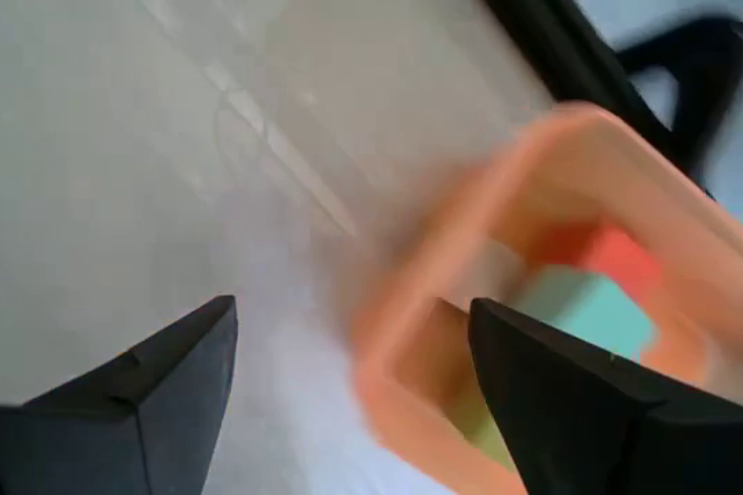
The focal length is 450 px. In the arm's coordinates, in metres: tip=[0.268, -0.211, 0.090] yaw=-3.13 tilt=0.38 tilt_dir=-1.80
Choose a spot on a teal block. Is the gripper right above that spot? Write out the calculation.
Teal block: pixel (585, 310)
Where the gripper would land: (310, 287)
Offset right in the image ≈ 0.108 m
Offset up in the image ≈ -0.005 m
Image right, in the arm's axes = (cos(yaw), sin(yaw)) = (cos(-3.13), sin(-3.13)) = (-1.000, -0.012)
Image up, in the arm's axes = (-sin(yaw), cos(yaw)) = (0.012, -1.000)
Move = offset right × image right + offset up × image up = 0.108 × (-1.000, -0.012) + (-0.005) × (0.012, -1.000) = (-0.108, 0.004) m
New position = tip + move = (0.268, -0.211) + (-0.108, 0.004) = (0.160, -0.207) m
Length of the move = √((-0.108)² + 0.004²) = 0.108 m
Lined up (within 0.02 m)? 0.108 ≥ 0.02, so no
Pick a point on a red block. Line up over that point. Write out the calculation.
Red block: pixel (612, 255)
Where the gripper would land: (310, 287)
Offset right in the image ≈ 0.125 m
Offset up in the image ≈ 0.017 m
Image right, in the arm's axes = (cos(yaw), sin(yaw)) = (cos(-3.13), sin(-3.13)) = (-1.000, -0.012)
Image up, in the arm's axes = (-sin(yaw), cos(yaw)) = (0.012, -1.000)
Move = offset right × image right + offset up × image up = 0.125 × (-1.000, -0.012) + 0.017 × (0.012, -1.000) = (-0.125, -0.019) m
New position = tip + move = (0.268, -0.211) + (-0.125, -0.019) = (0.143, -0.230) m
Length of the move = √((-0.125)² + (-0.019)²) = 0.126 m
Lined up before the move (within 0.02 m)? 0.126 ≥ 0.02, so no
